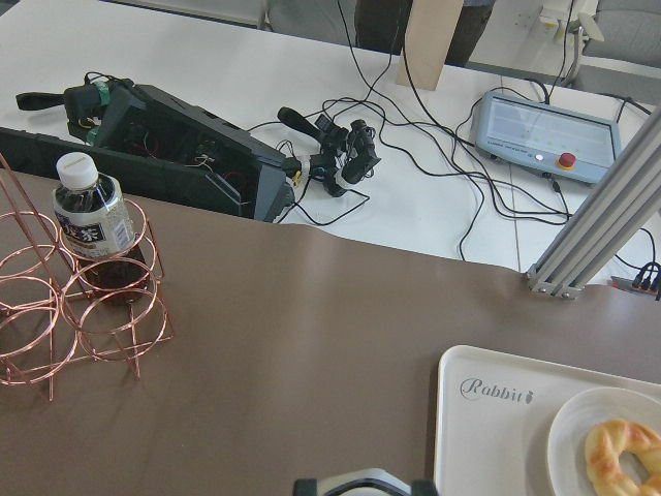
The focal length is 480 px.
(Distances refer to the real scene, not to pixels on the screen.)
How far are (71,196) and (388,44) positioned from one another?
1208 millimetres

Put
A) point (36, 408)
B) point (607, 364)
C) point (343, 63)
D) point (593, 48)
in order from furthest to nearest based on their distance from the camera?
point (593, 48), point (343, 63), point (607, 364), point (36, 408)

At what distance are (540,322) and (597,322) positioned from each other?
0.080 metres

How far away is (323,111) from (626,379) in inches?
28.89

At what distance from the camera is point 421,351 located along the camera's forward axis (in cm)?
58.1

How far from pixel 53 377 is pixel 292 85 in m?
0.776

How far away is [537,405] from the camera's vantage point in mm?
554

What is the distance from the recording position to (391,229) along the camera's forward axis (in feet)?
2.753

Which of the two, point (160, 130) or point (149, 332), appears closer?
point (149, 332)

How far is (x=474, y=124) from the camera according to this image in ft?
3.433

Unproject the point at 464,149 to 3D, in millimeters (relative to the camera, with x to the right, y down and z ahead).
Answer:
(275, -210, 992)

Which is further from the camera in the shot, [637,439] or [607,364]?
[607,364]

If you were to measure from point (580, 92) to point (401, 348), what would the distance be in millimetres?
934

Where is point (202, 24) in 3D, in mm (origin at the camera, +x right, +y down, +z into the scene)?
(-315, -557, 1180)

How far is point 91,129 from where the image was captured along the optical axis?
82.9 cm

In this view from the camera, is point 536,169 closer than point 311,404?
No

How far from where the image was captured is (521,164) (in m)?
0.978

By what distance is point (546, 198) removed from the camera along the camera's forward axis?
0.926 m

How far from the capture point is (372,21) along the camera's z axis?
138.2cm

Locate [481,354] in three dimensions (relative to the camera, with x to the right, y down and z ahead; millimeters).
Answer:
(182, 126, 581)

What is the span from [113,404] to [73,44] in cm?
91.2

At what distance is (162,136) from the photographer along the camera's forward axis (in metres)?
0.744

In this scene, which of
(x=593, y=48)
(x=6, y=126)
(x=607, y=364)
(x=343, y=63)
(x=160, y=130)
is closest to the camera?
(x=607, y=364)
